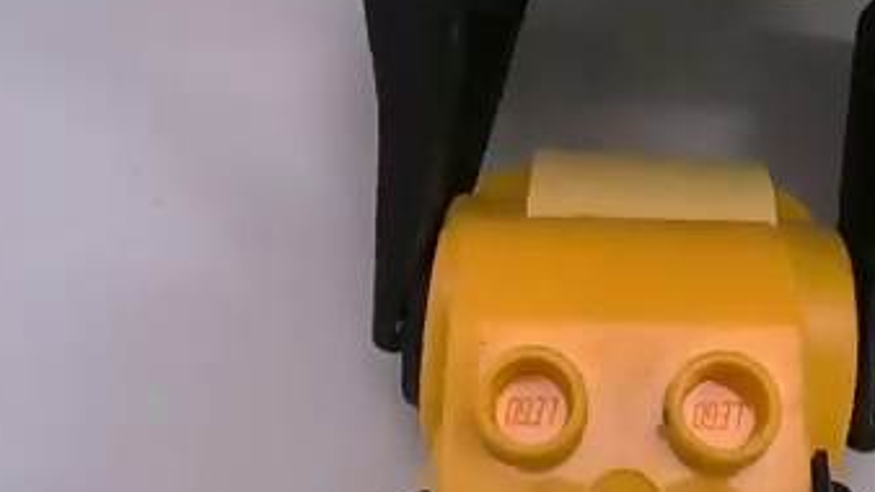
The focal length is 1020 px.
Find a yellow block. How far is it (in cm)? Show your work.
Position in the image: (640, 337)
Edge pixels: (435, 476), (808, 478)
Size in the image = sqrt((808 - 435)**2 + (478 - 476)**2) = 373 px
Physical size ~ 3.2 cm
Depth = focal length * physical size / size in the image = 1020 * 3.2 / 373 = 8.8 cm
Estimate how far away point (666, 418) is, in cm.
8.7
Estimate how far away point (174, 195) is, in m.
0.170
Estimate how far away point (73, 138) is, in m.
0.174
